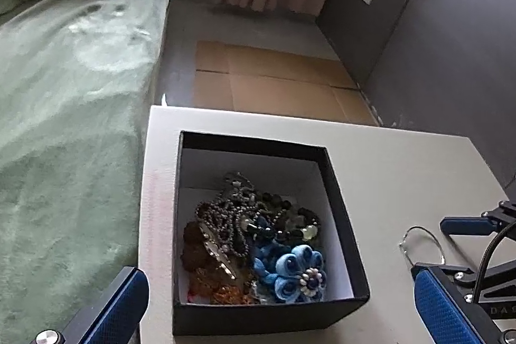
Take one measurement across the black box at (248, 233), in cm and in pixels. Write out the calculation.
Actual span ≈ 11.3 cm
Endpoints: (175, 233), (353, 233)
Span in the image = 353 - 175 = 178 px
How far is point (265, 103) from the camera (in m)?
1.075
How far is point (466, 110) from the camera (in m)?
0.796
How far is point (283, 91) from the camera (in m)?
1.156
